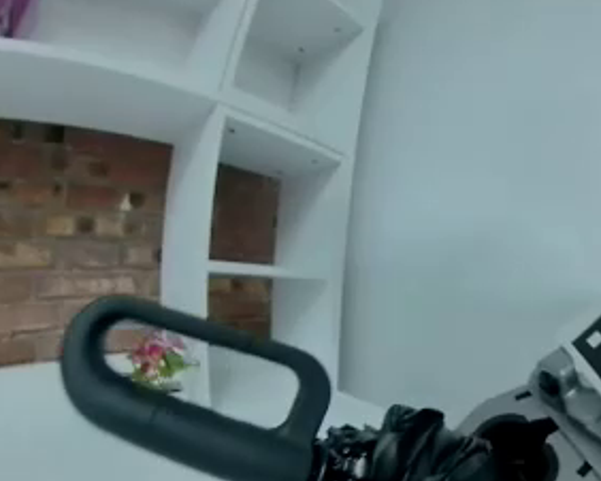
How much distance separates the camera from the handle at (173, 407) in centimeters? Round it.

About 12 centimeters

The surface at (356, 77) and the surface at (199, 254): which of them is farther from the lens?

The surface at (356, 77)

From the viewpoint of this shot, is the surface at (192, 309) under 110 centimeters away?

Yep

